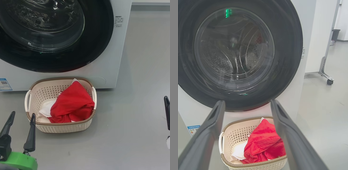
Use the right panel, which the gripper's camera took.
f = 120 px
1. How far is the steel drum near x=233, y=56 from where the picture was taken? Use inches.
18.1 inches
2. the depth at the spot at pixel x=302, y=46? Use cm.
43.0 centimeters
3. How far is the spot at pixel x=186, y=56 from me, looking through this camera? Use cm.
37.2 centimeters
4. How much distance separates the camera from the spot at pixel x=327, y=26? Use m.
1.074 meters
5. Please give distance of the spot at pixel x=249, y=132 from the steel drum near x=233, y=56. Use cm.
36.4 centimeters
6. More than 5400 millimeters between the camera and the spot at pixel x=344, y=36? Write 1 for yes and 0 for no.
0
